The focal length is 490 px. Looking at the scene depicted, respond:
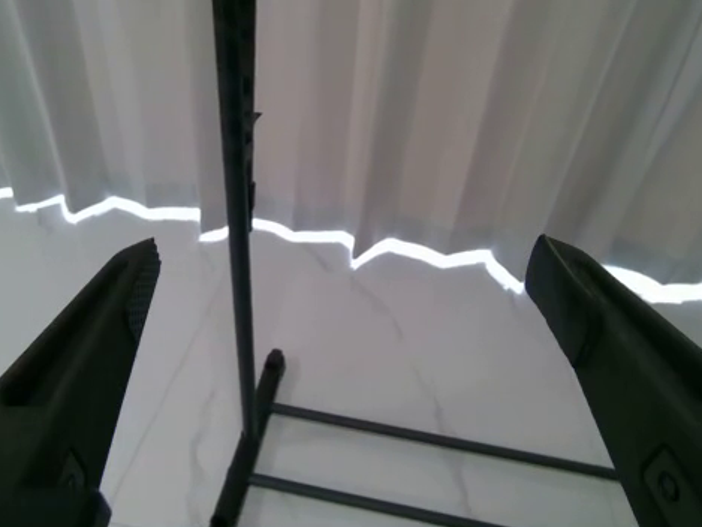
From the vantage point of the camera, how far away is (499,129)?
3.669 ft

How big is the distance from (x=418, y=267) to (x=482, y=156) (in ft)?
1.017

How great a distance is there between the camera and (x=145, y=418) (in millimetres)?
844

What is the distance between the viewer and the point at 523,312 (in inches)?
46.39

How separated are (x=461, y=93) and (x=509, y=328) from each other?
1.743ft

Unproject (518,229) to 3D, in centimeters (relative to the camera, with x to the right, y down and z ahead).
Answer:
(40.2, -8.1, 122.6)

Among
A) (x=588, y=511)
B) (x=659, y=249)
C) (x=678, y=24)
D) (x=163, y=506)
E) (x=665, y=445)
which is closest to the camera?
(x=665, y=445)

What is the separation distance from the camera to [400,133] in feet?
3.759

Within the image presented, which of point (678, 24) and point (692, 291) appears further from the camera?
point (692, 291)

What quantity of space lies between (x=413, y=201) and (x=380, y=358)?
43.1 cm

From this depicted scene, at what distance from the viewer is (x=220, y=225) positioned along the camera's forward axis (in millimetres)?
1252

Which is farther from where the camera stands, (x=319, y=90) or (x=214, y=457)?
(x=319, y=90)

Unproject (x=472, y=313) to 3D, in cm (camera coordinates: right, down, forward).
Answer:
(27.7, 11.7, 116.0)

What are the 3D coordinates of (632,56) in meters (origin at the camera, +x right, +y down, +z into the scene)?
(0.541, -0.402, 0.997)

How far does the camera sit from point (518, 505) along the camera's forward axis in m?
0.812

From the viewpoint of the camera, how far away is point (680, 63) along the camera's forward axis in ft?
3.216

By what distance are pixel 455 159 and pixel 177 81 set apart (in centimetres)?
67.1

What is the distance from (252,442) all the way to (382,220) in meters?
0.664

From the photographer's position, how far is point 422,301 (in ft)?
3.846

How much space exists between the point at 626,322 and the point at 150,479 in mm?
786

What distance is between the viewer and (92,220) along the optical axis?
1261 mm

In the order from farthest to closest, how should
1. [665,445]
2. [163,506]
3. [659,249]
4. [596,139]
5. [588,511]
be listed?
1. [659,249]
2. [596,139]
3. [588,511]
4. [163,506]
5. [665,445]

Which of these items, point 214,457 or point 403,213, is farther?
point 403,213
